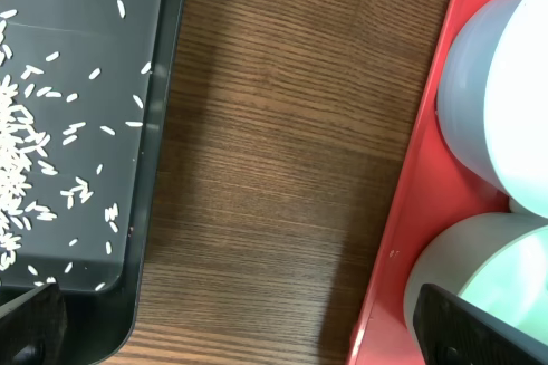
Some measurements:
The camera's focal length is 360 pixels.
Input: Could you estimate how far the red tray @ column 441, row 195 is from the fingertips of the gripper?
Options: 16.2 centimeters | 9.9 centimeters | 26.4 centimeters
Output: 16.2 centimeters
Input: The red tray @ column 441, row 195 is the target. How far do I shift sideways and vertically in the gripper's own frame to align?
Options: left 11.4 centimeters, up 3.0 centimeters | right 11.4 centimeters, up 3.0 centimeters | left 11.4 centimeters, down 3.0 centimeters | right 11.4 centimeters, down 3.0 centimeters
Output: right 11.4 centimeters, down 3.0 centimeters
